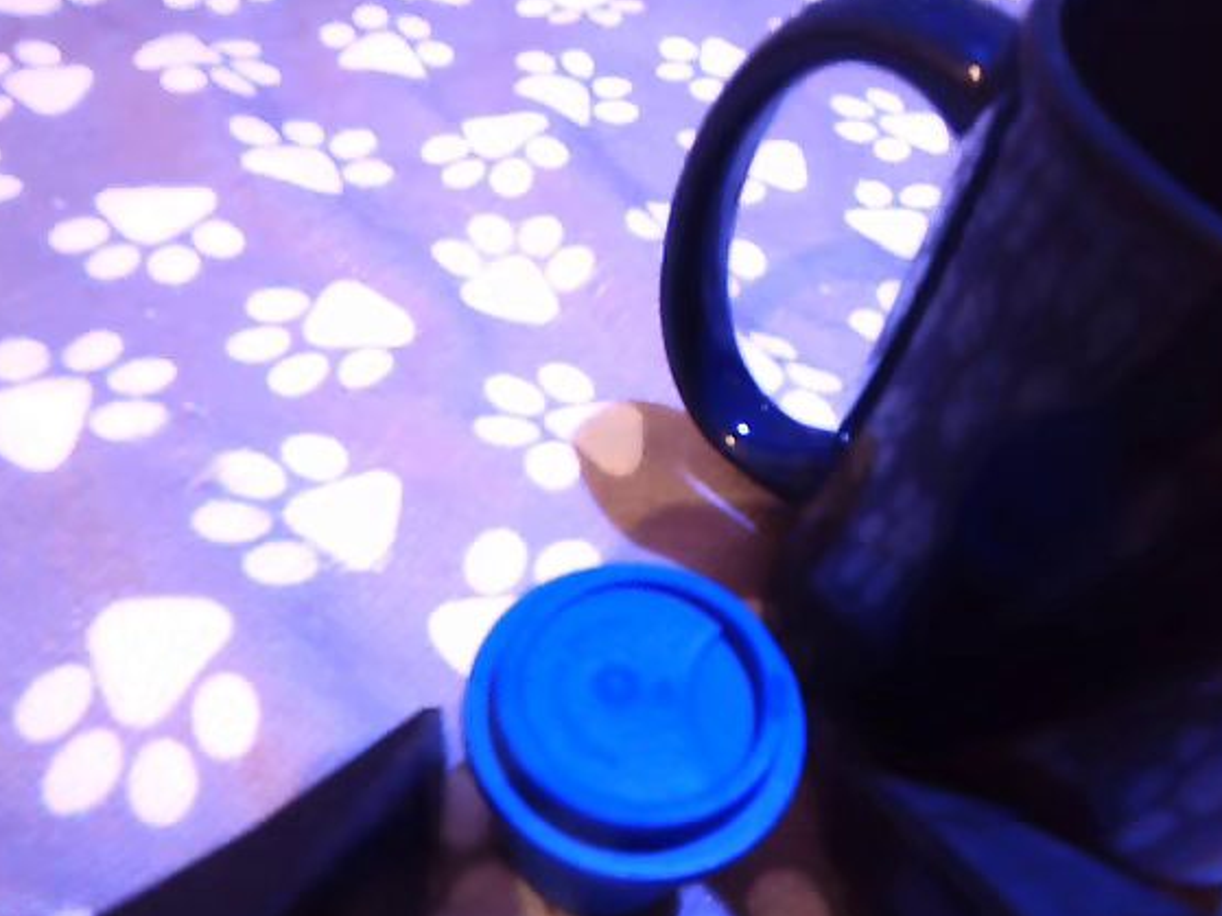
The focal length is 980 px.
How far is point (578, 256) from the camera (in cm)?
20.8
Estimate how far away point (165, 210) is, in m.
0.200
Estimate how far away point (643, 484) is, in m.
0.172
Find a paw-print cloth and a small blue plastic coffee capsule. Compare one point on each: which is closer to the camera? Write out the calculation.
Paw-print cloth: at (269, 278), depth ≈ 19.2 cm
Small blue plastic coffee capsule: at (635, 731), depth ≈ 10.0 cm
Compare the depths: 10.0 < 19.2
Answer: small blue plastic coffee capsule
